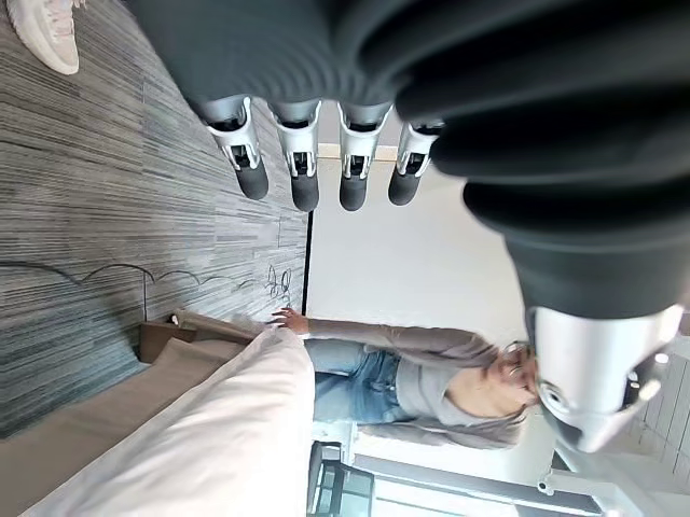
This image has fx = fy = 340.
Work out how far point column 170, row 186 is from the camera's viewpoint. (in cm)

Approximately 107.9 cm.

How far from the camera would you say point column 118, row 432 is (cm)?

Approximately 46.5 cm.

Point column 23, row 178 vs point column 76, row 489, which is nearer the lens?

Point column 76, row 489.

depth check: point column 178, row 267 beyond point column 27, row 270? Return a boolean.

True

